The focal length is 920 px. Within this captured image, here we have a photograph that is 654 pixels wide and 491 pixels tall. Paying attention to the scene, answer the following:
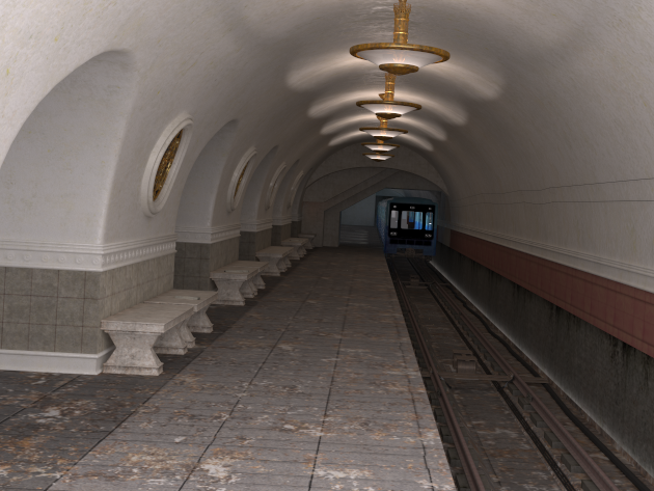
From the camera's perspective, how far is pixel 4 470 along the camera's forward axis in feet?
19.1

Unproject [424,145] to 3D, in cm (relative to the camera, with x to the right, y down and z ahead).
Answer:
(306, -314, 2879)

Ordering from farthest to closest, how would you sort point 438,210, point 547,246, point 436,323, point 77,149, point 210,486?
point 438,210 → point 436,323 → point 547,246 → point 77,149 → point 210,486

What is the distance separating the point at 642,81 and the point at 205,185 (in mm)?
8116

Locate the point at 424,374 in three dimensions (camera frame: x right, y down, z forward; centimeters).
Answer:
(156, 206, 1480)

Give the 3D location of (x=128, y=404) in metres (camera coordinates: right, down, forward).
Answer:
(-1.62, 1.30, 7.72)

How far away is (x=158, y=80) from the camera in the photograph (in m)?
8.57

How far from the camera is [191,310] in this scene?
10282 mm

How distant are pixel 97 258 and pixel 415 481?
4.21 m

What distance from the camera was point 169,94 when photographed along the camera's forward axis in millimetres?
9256

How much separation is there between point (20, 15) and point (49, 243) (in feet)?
12.6

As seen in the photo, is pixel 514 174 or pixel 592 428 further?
pixel 514 174

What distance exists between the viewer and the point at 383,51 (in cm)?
876

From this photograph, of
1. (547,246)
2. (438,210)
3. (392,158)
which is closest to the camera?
(547,246)

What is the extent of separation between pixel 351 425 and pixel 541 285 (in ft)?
30.7

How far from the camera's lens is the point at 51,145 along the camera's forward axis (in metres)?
8.65

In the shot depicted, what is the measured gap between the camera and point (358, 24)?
11.3 m

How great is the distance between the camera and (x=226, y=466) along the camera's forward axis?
608 centimetres

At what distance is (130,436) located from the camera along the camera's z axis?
672cm

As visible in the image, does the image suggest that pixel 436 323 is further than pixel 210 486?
Yes

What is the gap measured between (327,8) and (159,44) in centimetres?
280

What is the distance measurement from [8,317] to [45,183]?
4.30 ft

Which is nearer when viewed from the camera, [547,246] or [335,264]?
[547,246]
